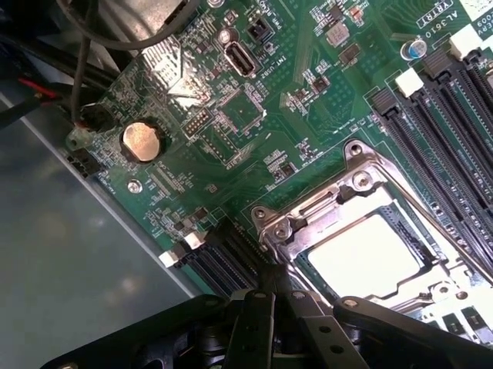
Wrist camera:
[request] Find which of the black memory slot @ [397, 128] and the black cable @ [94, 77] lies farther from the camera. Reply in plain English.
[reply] Looking at the black memory slot @ [397, 128] and the black cable @ [94, 77], the one further back is the black cable.
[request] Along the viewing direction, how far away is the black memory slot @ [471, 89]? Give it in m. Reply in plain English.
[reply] Seen from the camera, the black memory slot @ [471, 89] lies at a depth of 0.113 meters.
